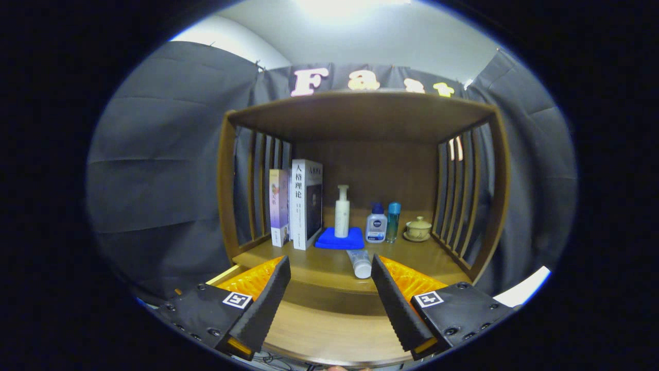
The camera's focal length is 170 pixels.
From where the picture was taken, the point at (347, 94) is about 245 millimeters away.
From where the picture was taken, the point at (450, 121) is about 285 millimeters away.
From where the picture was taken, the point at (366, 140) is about 542 millimeters away.
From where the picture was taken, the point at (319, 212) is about 538 millimeters away.
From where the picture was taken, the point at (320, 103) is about 284 millimeters away.
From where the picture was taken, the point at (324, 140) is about 567 millimeters away.
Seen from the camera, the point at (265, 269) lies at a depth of 112 millimeters.
